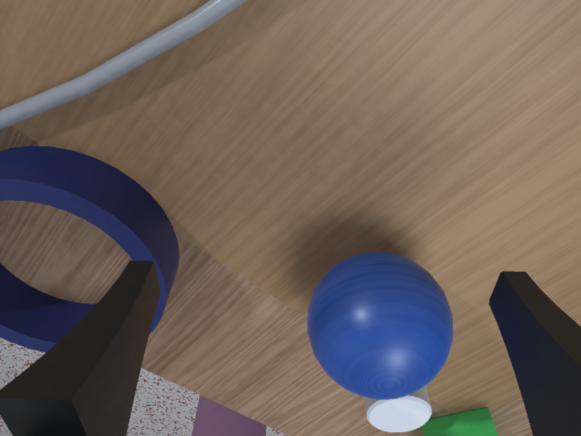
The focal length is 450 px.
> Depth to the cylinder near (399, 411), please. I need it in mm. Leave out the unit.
228
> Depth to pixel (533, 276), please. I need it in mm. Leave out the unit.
203
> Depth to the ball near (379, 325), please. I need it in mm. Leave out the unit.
154
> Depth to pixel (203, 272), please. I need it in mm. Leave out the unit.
206
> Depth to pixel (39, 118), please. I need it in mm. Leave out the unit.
164
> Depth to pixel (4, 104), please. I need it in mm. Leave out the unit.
161
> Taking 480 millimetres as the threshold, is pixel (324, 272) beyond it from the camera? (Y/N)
N.
